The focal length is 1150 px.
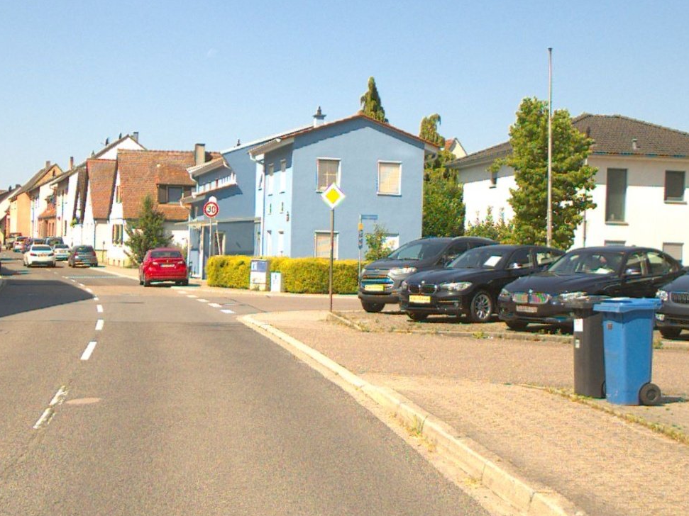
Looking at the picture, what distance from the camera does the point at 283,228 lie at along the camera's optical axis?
4674 cm

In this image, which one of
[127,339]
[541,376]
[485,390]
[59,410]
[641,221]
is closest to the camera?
[59,410]

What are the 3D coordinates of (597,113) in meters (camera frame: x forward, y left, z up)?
(53.53, -11.46, 6.32)

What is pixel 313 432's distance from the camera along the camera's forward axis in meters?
9.63

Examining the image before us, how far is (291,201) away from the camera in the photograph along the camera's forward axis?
45.6m

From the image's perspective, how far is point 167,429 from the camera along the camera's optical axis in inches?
375

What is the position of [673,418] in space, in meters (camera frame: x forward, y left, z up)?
(9.57, -2.64, -1.24)

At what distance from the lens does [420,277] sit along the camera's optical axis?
2206cm

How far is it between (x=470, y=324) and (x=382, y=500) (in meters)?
14.2

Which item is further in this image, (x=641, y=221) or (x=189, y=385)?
(x=641, y=221)

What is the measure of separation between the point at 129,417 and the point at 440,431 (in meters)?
2.83

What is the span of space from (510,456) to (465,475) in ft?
1.13

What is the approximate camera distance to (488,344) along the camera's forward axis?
59.0ft

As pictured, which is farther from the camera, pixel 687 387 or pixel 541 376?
pixel 541 376

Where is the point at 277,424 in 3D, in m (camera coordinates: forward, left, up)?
(9.92, 0.58, -1.37)

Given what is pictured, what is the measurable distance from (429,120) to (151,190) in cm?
2324

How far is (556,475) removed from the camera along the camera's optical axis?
7.28m

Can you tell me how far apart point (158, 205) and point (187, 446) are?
68626 mm

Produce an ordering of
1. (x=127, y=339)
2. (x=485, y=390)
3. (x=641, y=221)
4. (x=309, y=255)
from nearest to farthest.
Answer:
(x=485, y=390) < (x=127, y=339) < (x=309, y=255) < (x=641, y=221)

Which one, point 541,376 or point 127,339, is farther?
point 127,339

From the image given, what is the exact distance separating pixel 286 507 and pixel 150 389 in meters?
5.63

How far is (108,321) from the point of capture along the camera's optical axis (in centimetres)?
2369

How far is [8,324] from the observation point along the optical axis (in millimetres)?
21955
